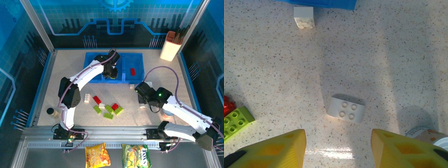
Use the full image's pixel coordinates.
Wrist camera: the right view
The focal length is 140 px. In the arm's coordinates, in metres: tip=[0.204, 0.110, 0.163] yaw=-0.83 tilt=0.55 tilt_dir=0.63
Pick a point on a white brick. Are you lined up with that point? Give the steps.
White brick: pixel (345, 108)
Where the gripper would land: (333, 113)
Error right in the image ≈ 0.022 m
Error up in the image ≈ 0.007 m
Image right, in the arm's axes = (cos(yaw), sin(yaw)) = (cos(-0.83), sin(-0.83)) = (0.675, -0.738)
Image up, in the arm's axes = (-sin(yaw), cos(yaw)) = (0.738, 0.675)
Move = error right * image right + error up * image up = 0.022 * (0.675, -0.738) + 0.007 * (0.738, 0.675) = (0.020, -0.012) m
Goal = tip + move = (0.204, 0.110) + (0.020, -0.012) = (0.224, 0.098) m
Distance to move = sqrt(0.020^2 + (-0.012)^2) = 0.023 m
Lined up (within 0.02 m)? 0.023 >= 0.02, so no
